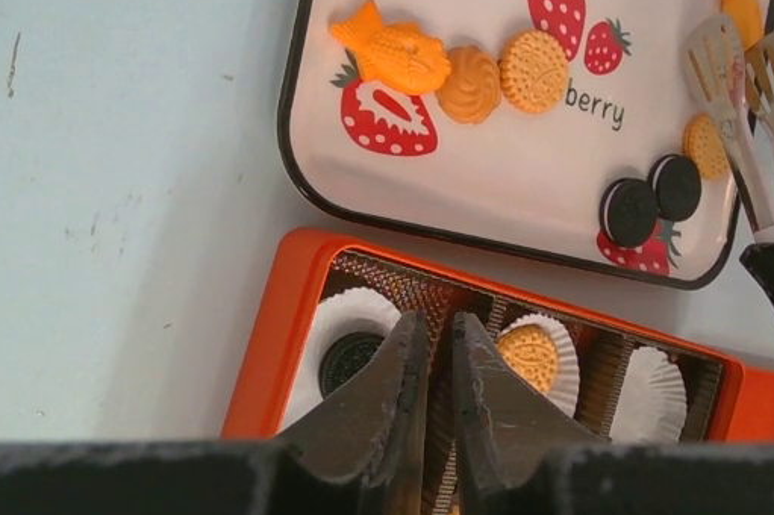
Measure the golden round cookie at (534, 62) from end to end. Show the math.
Real span ≈ 4.6 cm
Edges: (534, 31), (534, 112)
Span in pixels = 112 − 31 = 81 px
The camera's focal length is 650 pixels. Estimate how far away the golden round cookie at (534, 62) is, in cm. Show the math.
Depth = focal length × real span ÷ span in pixels = 650 × 4.6 ÷ 81 = 36.9 cm
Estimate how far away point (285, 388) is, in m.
0.276
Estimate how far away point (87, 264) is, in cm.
27.7
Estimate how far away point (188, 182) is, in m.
0.295
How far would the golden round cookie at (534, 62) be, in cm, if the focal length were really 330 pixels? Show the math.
Depth = focal length × real span ÷ span in pixels = 330 × 4.6 ÷ 81 = 18.7 cm
